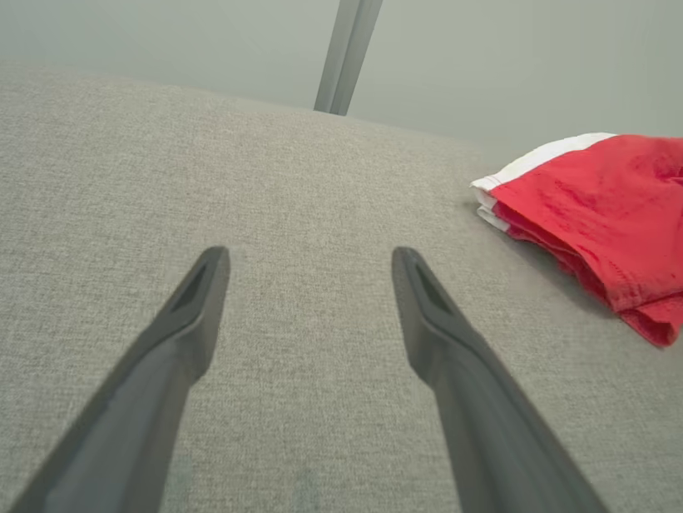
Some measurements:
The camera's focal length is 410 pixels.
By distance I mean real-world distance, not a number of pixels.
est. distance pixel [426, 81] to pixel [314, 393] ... 715 millimetres.
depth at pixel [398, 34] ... 692 millimetres.
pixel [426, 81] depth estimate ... 758 millimetres.
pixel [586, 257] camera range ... 274 millimetres.
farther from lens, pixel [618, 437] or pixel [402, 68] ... Pixel [402, 68].
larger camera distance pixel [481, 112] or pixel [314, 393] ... Pixel [481, 112].
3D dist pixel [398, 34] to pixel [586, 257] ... 571 millimetres.
